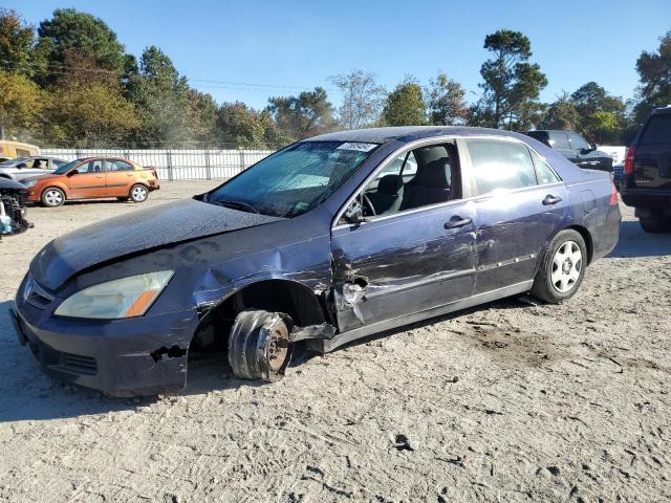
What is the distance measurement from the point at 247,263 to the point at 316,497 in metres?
1.30

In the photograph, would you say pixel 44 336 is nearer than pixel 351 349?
Yes

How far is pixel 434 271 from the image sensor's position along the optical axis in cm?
376

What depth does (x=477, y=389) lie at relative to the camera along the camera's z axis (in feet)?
10.6

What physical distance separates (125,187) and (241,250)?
46.4 ft

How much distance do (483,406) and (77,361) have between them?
2224 millimetres

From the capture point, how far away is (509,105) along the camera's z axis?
4709 centimetres

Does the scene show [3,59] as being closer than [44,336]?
No

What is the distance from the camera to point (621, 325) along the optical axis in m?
4.31

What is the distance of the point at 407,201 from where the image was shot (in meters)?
3.96

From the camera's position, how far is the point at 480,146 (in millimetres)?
4270

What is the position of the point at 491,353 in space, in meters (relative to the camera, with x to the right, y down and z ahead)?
(1.09, 0.72, 3.77)

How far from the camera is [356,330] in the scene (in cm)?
347

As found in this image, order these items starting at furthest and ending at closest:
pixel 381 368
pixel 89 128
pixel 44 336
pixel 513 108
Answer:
pixel 513 108 → pixel 89 128 → pixel 381 368 → pixel 44 336

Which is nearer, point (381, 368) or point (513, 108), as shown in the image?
point (381, 368)

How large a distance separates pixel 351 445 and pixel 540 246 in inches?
104

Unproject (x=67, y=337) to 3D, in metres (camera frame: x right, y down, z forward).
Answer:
(-1.39, 0.45, 2.78)

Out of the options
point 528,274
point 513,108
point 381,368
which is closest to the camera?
point 381,368

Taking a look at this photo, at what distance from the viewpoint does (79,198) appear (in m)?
15.1

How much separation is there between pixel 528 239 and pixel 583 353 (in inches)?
40.2

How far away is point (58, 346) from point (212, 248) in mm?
946

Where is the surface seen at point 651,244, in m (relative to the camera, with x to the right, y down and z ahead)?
(4.49, -0.10, 7.62)

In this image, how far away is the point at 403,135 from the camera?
13.1 feet
